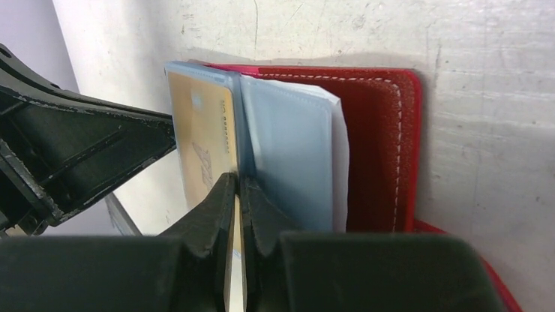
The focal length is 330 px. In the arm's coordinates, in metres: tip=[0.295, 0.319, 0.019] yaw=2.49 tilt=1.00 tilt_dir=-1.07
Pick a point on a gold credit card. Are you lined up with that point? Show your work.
Gold credit card: pixel (200, 99)
Spot straight below the gripper: (256, 171)
Error right in the picture: about -0.024 m
Error up in the picture: about 0.032 m
Picture right, in the arm's axes = (cos(yaw), sin(yaw)) = (cos(2.49), sin(2.49)) = (-0.795, 0.606)
Picture up, in the arm's axes = (-sin(yaw), cos(yaw)) = (-0.606, -0.795)
Move = error right * picture right + error up * picture up = -0.024 * (-0.795, 0.606) + 0.032 * (-0.606, -0.795) = (0.000, -0.040) m
New position = tip + move = (0.295, 0.319) + (0.000, -0.040) = (0.295, 0.279) m
Distance to move = sqrt(0.000^2 + (-0.040)^2) = 0.040 m
Lined up (within 0.02 m)? 0.040 >= 0.02, so no
